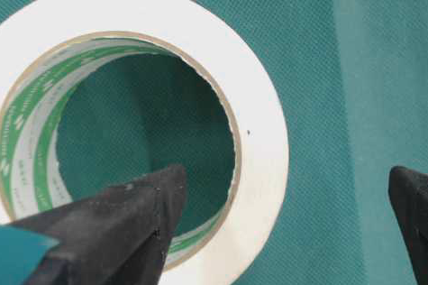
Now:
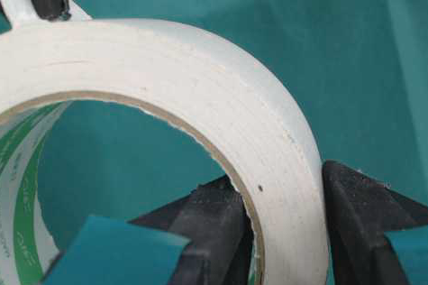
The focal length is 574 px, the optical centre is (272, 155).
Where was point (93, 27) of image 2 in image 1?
moved
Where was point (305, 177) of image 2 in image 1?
moved
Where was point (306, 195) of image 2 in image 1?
moved
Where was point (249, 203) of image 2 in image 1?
moved
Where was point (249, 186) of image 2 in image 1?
moved
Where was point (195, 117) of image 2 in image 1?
moved
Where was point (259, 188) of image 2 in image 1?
moved
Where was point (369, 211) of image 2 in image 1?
on the gripper
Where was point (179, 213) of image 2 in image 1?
on the gripper
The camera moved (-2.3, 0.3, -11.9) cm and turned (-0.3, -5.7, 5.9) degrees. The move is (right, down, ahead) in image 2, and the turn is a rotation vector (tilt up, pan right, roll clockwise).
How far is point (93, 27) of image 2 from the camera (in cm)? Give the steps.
In image 1: it moved, so can't triangulate
Depth ≈ 11.5 cm
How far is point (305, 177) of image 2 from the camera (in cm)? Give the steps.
In image 1: it moved, so can't triangulate
Depth ≈ 12.4 cm
